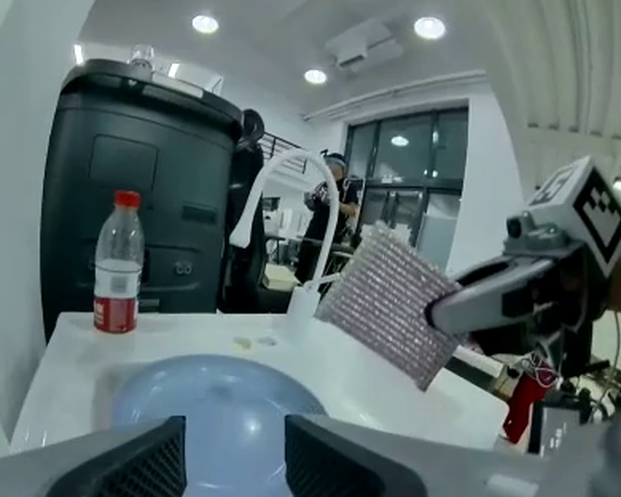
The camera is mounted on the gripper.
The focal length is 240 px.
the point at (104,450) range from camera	1.6 inches
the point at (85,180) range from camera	15.5 inches
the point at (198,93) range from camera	20.6 inches
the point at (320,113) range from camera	283.7 inches
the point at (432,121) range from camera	225.3 inches
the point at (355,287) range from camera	7.5 inches
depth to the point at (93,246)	16.4 inches
